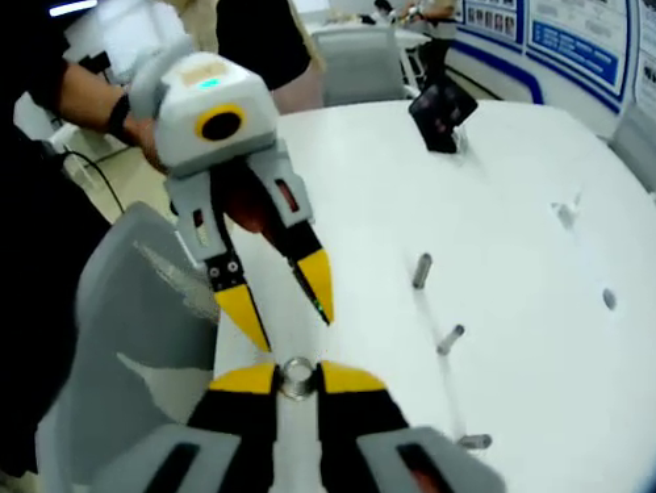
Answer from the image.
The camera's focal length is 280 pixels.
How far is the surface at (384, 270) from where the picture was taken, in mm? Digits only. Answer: 356
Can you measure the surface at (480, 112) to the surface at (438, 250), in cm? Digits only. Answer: 54.8
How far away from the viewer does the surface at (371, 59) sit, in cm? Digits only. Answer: 115.2
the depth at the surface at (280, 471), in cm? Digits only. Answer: 20.8
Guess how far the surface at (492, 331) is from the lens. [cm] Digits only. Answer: 28.2
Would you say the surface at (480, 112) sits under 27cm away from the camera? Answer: no
